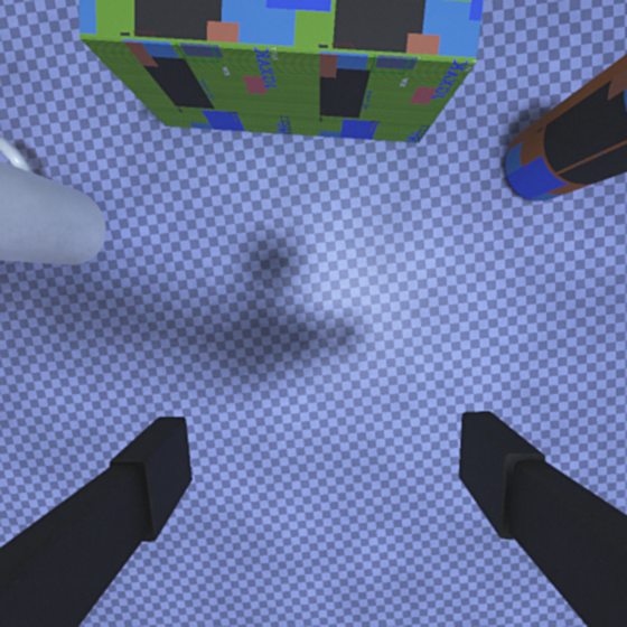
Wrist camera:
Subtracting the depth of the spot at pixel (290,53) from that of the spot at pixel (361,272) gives 103mm.
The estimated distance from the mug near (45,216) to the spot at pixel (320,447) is 303mm.
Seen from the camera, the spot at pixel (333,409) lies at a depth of 280mm.
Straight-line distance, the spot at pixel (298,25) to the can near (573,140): 188mm.
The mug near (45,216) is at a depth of 206mm.
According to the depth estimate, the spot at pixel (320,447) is 285mm from the camera.
